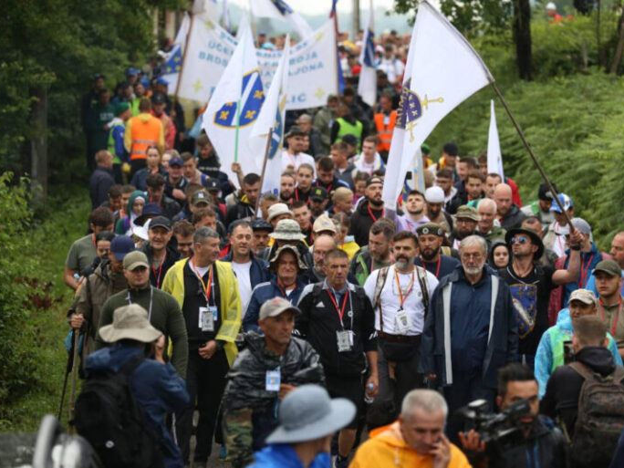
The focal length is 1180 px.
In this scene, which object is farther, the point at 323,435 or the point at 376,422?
the point at 376,422

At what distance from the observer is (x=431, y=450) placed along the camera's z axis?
629cm

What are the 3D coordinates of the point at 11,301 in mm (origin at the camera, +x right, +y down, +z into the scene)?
(-3259, 732, 12773)

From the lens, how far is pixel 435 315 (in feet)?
32.6

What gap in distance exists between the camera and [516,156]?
22.4 metres

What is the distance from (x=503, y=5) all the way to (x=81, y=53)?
378 inches

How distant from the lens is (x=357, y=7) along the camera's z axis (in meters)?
48.9

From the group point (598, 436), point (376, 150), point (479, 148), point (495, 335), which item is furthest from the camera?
point (479, 148)

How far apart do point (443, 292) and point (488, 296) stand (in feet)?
1.24

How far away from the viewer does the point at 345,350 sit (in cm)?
987

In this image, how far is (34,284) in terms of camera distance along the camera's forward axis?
1599 centimetres

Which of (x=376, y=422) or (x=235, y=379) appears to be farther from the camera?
(x=376, y=422)

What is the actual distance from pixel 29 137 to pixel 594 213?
393 inches

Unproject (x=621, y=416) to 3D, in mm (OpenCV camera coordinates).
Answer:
(1976, 1164, 7507)

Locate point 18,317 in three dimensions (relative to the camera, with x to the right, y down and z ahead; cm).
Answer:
(-325, 93, 1307)

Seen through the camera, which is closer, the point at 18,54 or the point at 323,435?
the point at 323,435

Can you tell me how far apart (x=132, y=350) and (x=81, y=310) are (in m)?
3.05

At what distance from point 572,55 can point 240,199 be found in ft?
43.6

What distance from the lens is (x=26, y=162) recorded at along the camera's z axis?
74.7 feet

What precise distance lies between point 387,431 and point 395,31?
3451 cm

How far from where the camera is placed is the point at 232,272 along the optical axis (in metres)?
10.7

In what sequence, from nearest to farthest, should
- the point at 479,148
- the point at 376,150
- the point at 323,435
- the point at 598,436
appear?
the point at 323,435 < the point at 598,436 < the point at 376,150 < the point at 479,148

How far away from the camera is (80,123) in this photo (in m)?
26.6
